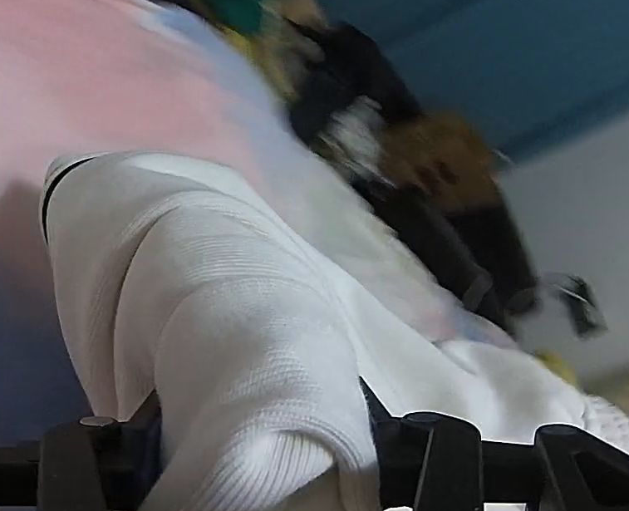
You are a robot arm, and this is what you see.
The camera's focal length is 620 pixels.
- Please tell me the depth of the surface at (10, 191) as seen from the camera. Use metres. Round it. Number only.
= 0.3
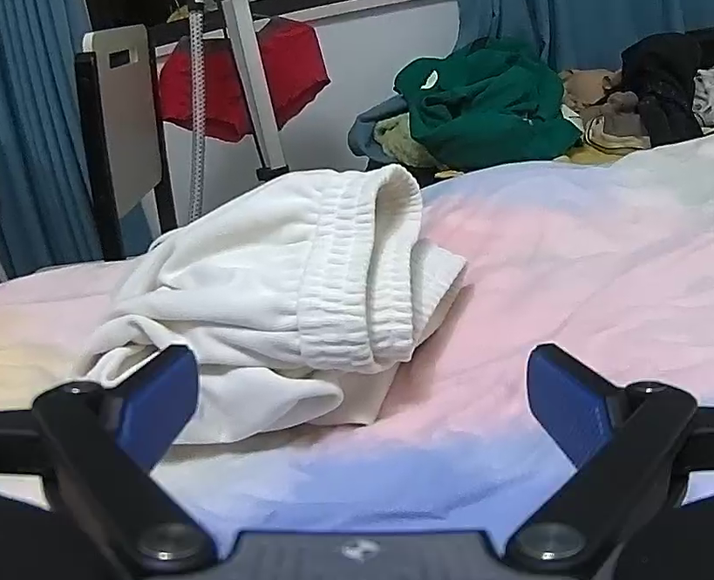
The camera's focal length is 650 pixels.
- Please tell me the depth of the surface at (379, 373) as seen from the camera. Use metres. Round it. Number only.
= 0.4
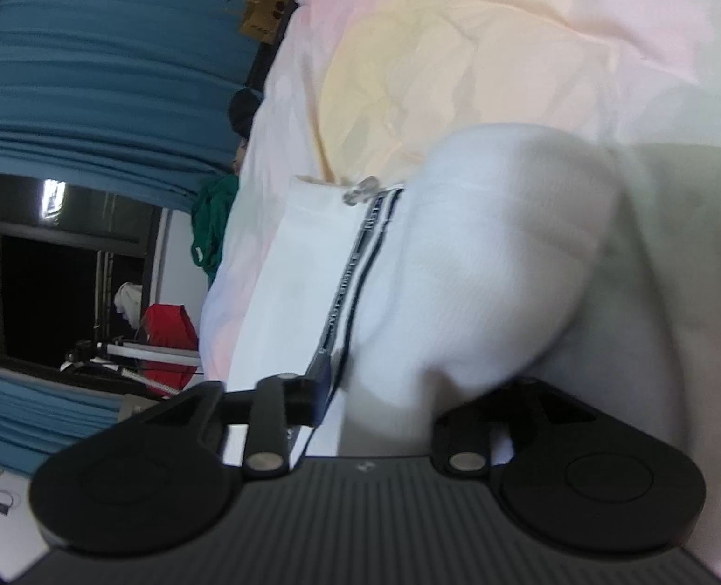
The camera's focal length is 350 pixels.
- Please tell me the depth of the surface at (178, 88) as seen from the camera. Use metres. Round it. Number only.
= 1.2
